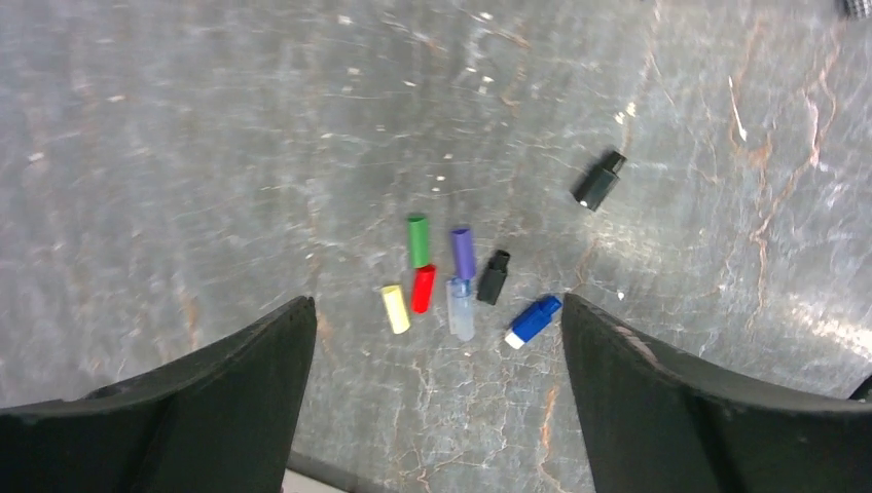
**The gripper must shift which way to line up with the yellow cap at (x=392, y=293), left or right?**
left

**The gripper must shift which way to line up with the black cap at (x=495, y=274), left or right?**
right

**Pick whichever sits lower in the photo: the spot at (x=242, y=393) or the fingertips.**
the spot at (x=242, y=393)

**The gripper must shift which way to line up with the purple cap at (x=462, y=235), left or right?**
right

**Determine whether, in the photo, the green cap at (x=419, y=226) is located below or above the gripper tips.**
above

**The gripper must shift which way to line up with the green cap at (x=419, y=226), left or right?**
left

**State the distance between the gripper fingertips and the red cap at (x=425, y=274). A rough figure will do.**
roughly 13 cm

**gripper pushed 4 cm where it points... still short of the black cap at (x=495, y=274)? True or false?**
true

